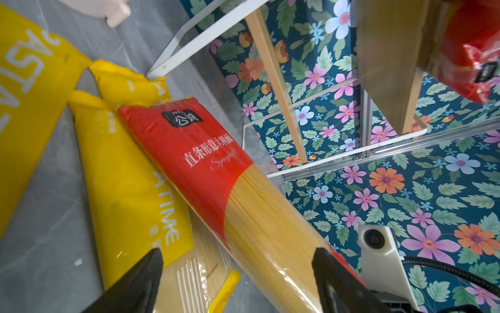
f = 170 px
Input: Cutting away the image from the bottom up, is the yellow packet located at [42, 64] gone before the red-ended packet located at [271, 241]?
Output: No.
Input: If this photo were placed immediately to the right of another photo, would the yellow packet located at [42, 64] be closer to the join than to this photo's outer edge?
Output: Yes.
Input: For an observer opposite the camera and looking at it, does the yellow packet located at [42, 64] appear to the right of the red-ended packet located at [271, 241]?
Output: Yes.
